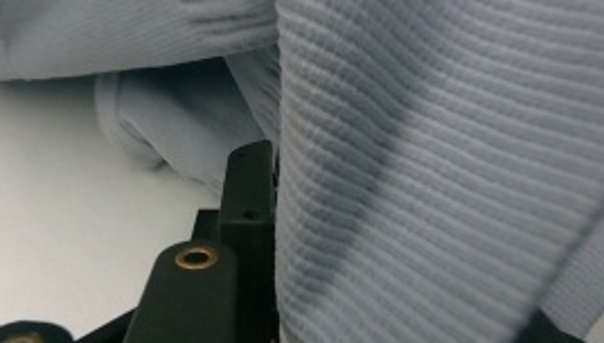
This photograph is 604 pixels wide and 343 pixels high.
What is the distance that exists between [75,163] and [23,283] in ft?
0.137

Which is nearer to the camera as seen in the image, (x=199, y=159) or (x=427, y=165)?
(x=427, y=165)

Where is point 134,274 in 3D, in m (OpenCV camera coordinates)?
(-0.047, 0.029, 0.132)

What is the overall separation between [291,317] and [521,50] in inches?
1.96

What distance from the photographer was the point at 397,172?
71 mm

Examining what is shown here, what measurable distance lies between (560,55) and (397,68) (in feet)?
0.066

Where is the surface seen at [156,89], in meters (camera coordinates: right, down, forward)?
(-0.047, -0.026, 0.156)

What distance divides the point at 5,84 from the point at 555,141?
19.3 cm

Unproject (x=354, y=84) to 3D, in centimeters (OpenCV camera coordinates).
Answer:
(0.7, -1.2, 6.7)

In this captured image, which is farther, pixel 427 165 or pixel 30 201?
pixel 30 201

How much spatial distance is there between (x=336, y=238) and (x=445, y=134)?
21mm

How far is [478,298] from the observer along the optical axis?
2.47 inches

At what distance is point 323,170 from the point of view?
0.232 feet

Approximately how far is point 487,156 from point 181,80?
119 millimetres

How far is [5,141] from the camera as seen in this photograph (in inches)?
6.61

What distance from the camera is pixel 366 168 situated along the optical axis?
7.2 centimetres

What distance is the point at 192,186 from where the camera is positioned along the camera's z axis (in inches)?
5.66

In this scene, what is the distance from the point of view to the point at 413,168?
0.070m

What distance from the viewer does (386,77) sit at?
6.9 centimetres

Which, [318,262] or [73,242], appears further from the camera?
[73,242]

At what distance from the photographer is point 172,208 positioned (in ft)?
0.462
